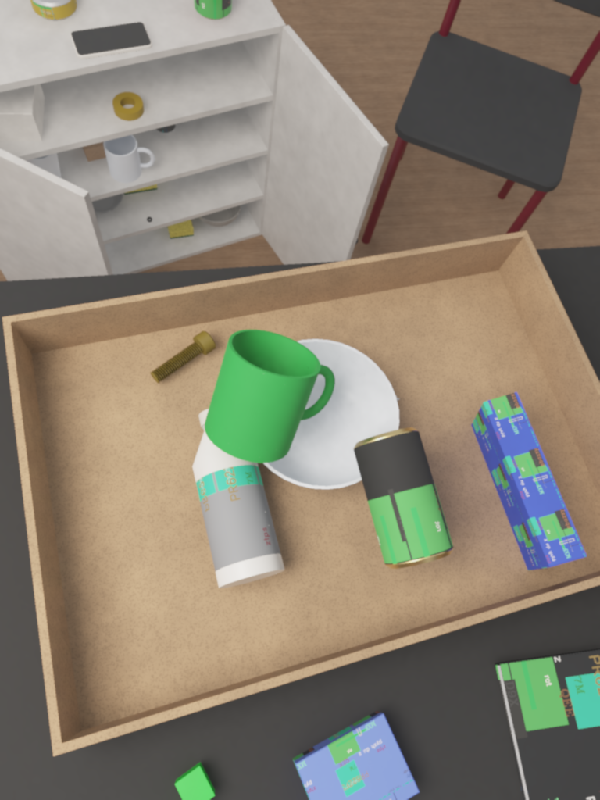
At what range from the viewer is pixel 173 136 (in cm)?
153.0

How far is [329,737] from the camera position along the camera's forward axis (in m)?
0.56

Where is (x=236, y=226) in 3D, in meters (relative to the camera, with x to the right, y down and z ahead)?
(-0.198, -0.539, 1.859)

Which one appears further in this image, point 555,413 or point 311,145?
point 311,145

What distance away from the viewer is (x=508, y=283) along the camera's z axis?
2.533 feet

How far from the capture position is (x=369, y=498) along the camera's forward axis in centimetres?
56.6

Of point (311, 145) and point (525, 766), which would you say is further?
point (311, 145)

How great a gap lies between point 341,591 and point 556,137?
1.42 m

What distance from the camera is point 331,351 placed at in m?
0.67

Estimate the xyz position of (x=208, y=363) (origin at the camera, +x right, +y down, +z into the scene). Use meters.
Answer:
(-0.106, -0.042, 0.687)

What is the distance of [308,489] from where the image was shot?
2.121ft

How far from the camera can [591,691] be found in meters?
0.59

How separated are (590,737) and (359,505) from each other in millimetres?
311

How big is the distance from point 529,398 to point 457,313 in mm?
136

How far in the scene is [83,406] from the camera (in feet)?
2.13

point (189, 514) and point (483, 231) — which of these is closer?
point (189, 514)

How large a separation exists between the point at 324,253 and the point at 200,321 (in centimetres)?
94.0

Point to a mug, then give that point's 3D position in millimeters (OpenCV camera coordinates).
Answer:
(262, 398), at (-32, -1, 513)
